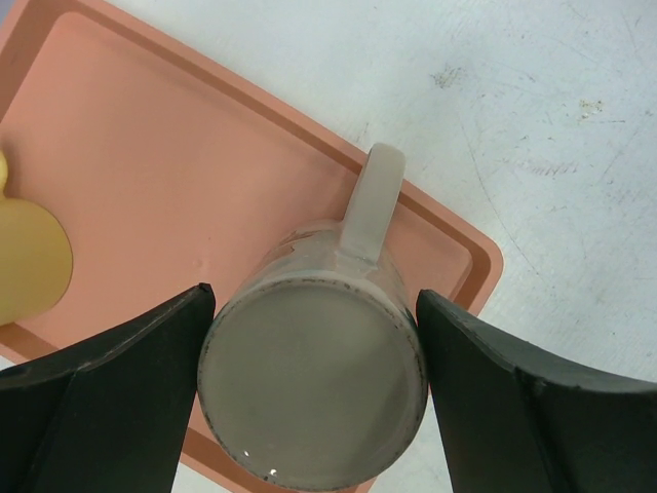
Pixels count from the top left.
Suppose I mirror this picture across its horizontal axis. Would the tray located at 175,169 then appear on the left or right? -> left
If a scanner read this picture from top to bottom, which of the yellow mug located at 35,247 or the off-white mug located at 313,375 would get scanned first? -> the yellow mug
Interpolating halfway from the off-white mug located at 313,375 toward the yellow mug located at 35,247, is the new point to the right or left of where you started? -> left
If the off-white mug located at 313,375 were moved to exactly where the yellow mug located at 35,247 is, would it look smaller in the photo? -> yes
Suppose someone exchanges the positions of the off-white mug located at 313,375 and the yellow mug located at 35,247; where would the off-white mug located at 313,375 sit relative to the yellow mug located at 35,247 in the photo, right or left? -> left
